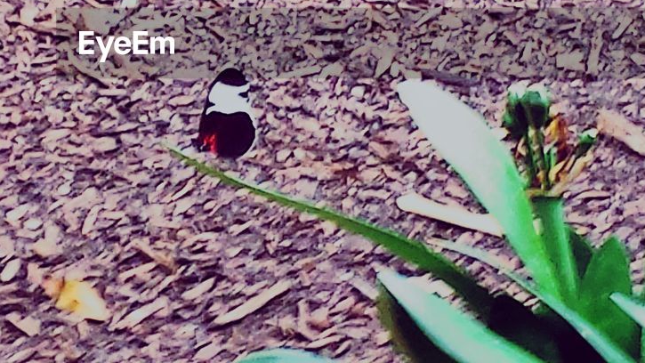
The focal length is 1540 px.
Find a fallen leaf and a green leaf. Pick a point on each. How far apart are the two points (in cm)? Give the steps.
Fallen leaf: pixel (449, 213), depth ≈ 213.9 cm
Green leaf: pixel (366, 231), depth ≈ 154.0 cm
Offset across the image ≈ 17.7 cm
Depth offset = 213.9 − 154.0 = 59.9 cm
Total distance = √(offset across the image² + depth offset²) = √(17.7² + 59.9²) = 62.5 cm
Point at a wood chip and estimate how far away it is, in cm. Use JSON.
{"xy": [252, 304], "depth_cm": 205.9}
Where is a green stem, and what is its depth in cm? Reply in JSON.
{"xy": [557, 242], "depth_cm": 162.8}
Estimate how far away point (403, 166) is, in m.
2.186
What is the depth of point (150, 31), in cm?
231.1
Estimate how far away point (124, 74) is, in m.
2.259
